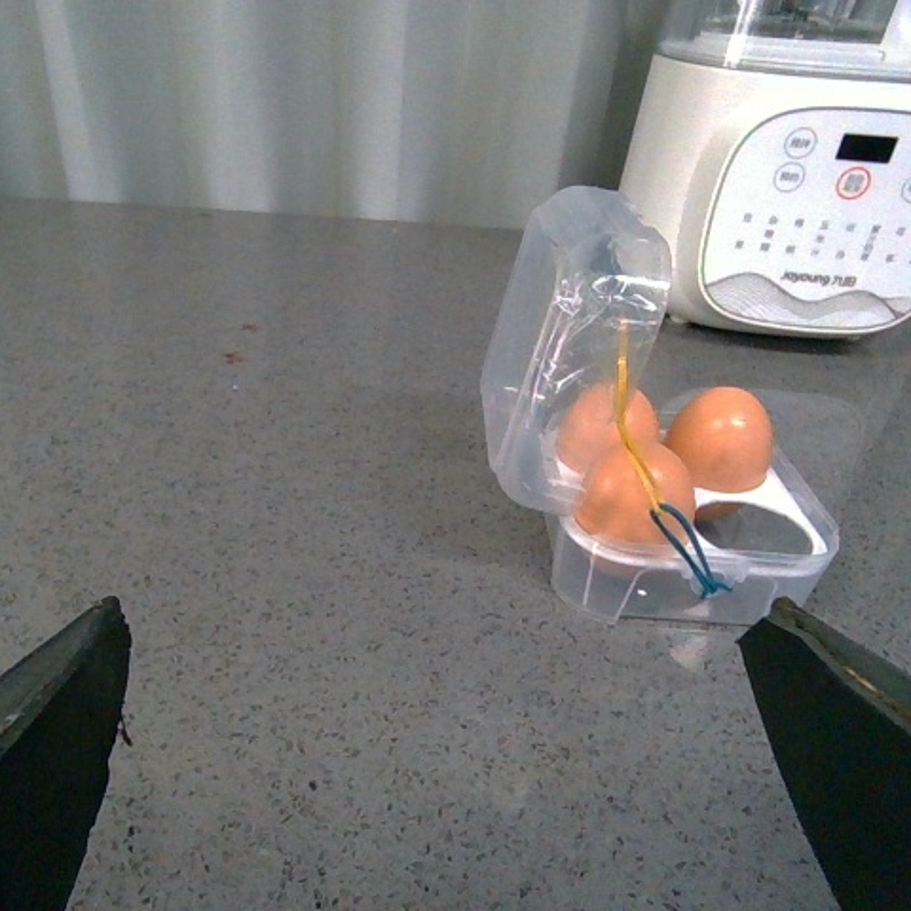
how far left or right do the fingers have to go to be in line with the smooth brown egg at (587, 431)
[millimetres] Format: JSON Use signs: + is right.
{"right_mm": 64}
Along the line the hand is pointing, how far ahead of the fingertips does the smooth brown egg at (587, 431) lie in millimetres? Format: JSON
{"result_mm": 146}
